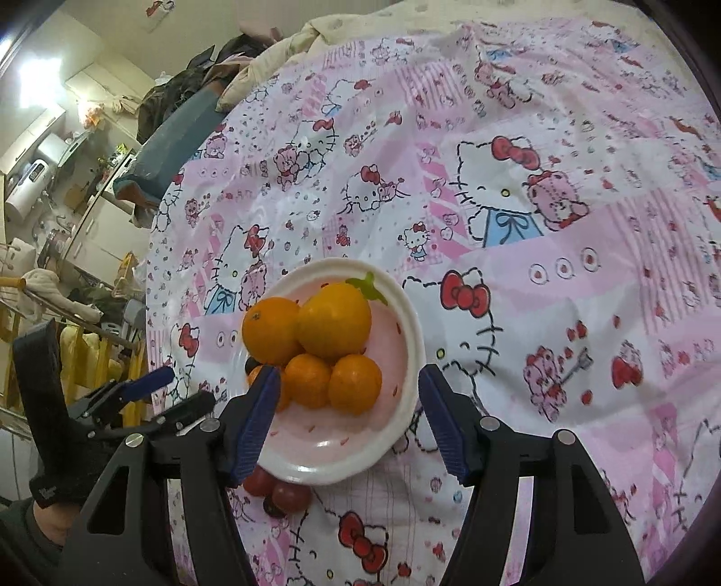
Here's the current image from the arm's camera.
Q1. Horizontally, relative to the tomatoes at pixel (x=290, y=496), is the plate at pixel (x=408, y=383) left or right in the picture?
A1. right

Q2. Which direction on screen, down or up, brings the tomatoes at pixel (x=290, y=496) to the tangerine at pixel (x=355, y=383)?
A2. up

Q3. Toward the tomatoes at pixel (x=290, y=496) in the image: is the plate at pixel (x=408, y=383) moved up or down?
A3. down

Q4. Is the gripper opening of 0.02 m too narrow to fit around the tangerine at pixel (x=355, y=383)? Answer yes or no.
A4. yes

